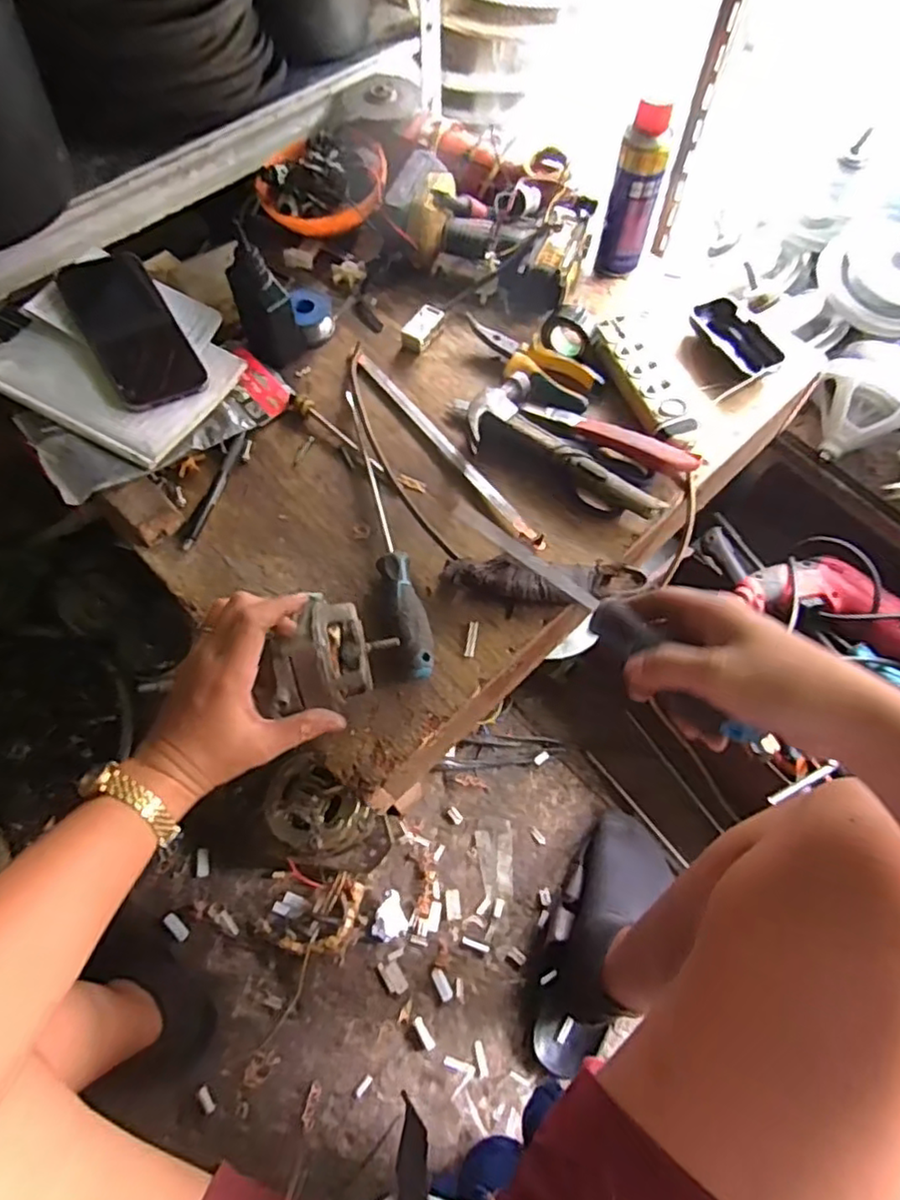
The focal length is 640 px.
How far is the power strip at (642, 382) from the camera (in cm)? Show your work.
Edges: (605, 319), (695, 448)
Physical size across the line of sight ≈ 15.9 cm
Size in pixels = √((695 - 605)² + (448 - 319)²) = 157 px
Distance = focal length × physical size / size in pixels = 640 × 15.9 / 157 = 64.8 cm
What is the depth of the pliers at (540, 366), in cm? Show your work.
Edges: (469, 315), (586, 410)
Physical size across the line of sight ≈ 15.6 cm
Size in pixels = √((586 - 469)² + (410 - 315)²) = 151 px
Distance = focal length × physical size / size in pixels = 640 × 15.6 / 151 = 66.1 cm
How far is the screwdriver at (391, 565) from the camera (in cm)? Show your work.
Edges: (346, 397), (433, 661)
Physical size across the line of sight ≈ 25.1 cm
Size in pixels = √((433 - 346)² + (661 - 397)²) = 278 px
Distance = focal length × physical size / size in pixels = 640 × 25.1 / 278 = 57.8 cm
